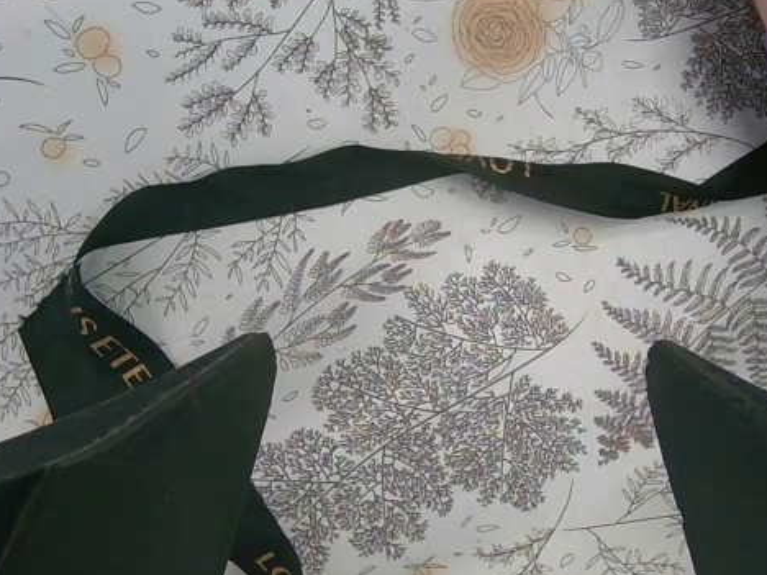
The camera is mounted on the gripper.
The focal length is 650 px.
fingers to the black ribbon seen at (89, 357) forward along the gripper's pointing direction - 4.8 centimeters
lateral move to align with the black ribbon seen at (89, 357) - Left by 14.1 centimeters
